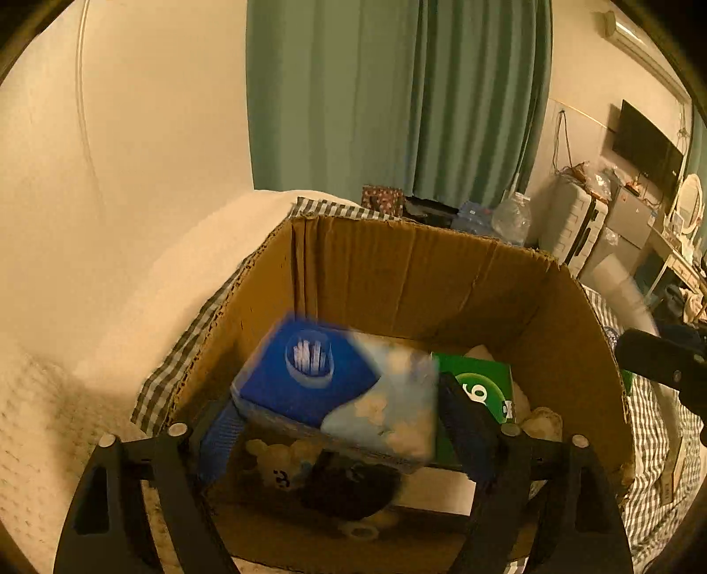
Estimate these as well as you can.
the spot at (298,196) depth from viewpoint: 47.7 centimeters.
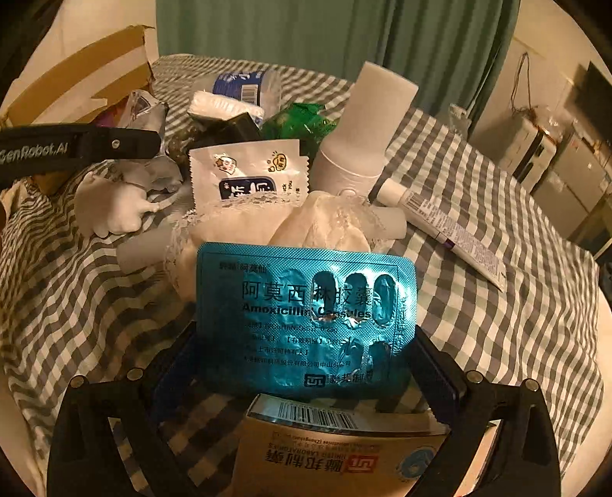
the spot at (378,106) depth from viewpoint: 10.0 centimeters.
